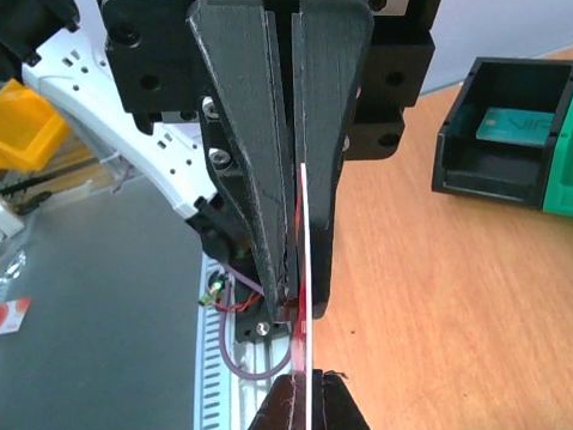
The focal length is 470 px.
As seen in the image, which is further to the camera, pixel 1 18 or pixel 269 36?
pixel 1 18

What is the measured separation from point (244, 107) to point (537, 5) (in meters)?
0.74

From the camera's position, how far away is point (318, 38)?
12.2 cm

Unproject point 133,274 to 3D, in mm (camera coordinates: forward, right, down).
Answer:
(661, -213, 84)

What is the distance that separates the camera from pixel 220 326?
548mm

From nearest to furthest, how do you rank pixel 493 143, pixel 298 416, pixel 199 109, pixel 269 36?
pixel 298 416 → pixel 269 36 → pixel 199 109 → pixel 493 143

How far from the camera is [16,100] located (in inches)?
35.45

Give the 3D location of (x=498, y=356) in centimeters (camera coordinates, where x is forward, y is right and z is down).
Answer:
(42.3, 19.7, 13.1)

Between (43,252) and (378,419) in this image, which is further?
(43,252)

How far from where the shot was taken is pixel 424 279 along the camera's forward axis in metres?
0.50

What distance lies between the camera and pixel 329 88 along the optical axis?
0.12 m

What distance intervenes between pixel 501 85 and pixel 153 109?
0.55 metres

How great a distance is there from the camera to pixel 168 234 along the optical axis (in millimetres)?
696

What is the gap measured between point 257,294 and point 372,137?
40.4 cm

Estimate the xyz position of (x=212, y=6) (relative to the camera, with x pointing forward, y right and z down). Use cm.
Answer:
(12.1, -1.9, -5.2)

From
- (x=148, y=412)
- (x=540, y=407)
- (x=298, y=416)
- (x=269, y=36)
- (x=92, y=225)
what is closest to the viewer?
(x=298, y=416)

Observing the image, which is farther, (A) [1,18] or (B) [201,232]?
(B) [201,232]

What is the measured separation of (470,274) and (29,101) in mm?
822

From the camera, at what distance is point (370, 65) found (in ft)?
0.50

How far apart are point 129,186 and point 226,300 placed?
342mm

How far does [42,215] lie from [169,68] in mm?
801

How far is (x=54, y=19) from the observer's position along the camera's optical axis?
0.42m

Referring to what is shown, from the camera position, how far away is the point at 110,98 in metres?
0.43
